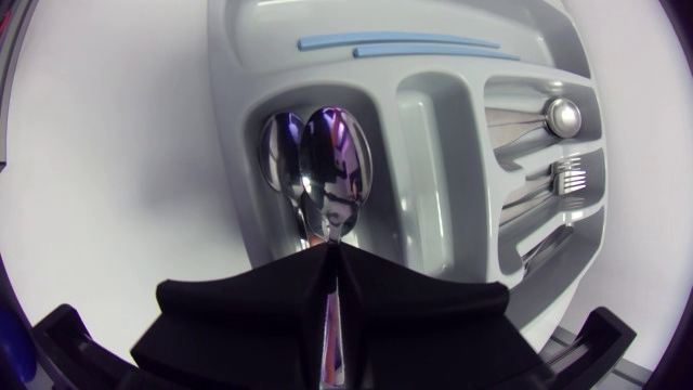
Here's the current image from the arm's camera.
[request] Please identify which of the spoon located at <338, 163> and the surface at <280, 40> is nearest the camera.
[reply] The spoon located at <338, 163>
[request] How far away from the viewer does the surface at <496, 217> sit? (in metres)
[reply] 0.111 m
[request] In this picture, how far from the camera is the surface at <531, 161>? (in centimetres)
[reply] 14.6 cm
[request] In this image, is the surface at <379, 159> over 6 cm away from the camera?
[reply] Yes
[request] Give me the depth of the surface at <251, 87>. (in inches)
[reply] 3.6 in
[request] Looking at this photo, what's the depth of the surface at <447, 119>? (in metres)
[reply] 0.122 m
